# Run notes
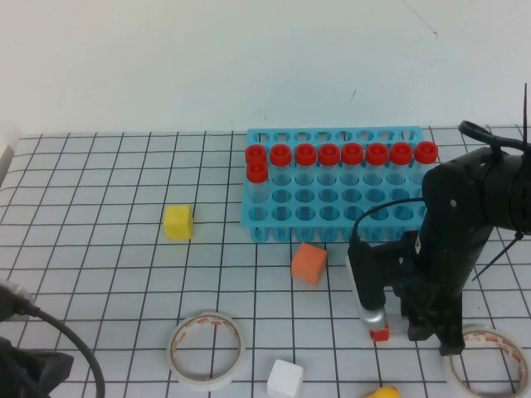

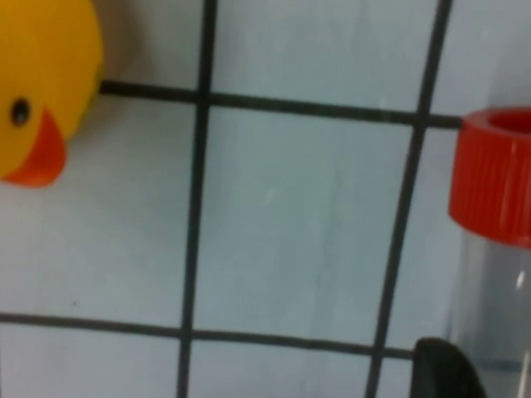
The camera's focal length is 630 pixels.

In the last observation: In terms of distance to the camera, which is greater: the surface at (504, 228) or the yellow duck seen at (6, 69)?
the surface at (504, 228)

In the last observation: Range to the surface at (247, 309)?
14.8cm

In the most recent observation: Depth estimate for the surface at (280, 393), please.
15.5cm

